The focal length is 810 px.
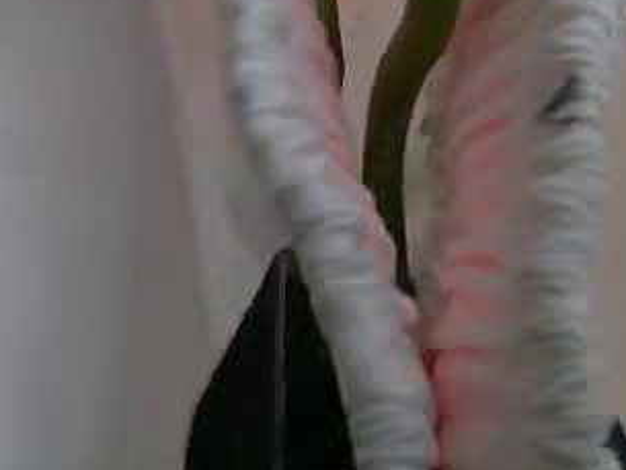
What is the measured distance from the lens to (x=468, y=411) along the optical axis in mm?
67

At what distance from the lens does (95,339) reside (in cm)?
17.7

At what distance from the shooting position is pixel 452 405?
0.223ft

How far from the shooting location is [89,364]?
0.177 m

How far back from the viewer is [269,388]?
0.069 m

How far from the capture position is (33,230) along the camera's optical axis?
0.173 meters

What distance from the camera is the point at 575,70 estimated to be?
0.215ft

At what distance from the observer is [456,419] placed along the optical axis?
0.223ft

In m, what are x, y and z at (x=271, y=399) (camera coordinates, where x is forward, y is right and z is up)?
(0.068, -0.003, -0.014)

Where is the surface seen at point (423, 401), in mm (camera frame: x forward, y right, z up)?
(67, 9, -14)

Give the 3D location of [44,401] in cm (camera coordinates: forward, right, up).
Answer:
(17.2, -5.6, -3.5)

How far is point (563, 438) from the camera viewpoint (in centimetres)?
6.4
